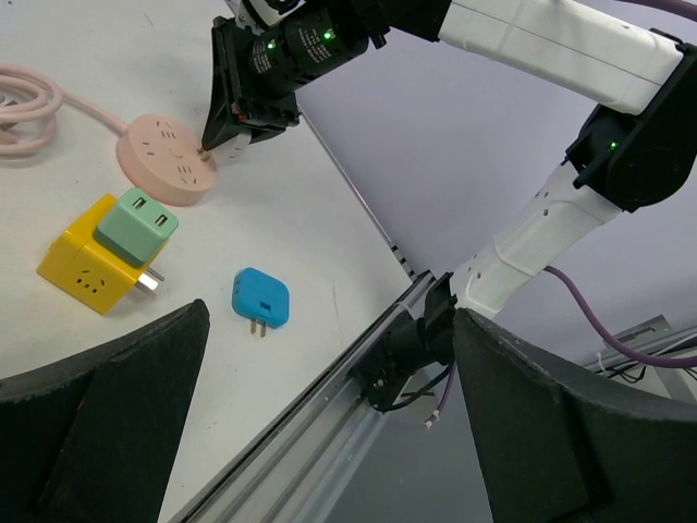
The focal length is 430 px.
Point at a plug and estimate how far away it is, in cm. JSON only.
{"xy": [259, 294], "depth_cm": 45.8}
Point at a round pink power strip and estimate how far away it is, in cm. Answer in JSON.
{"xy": [158, 157], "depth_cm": 43.0}
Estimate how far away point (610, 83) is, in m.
0.336
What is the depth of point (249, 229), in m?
0.526
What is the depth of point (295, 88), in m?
0.402
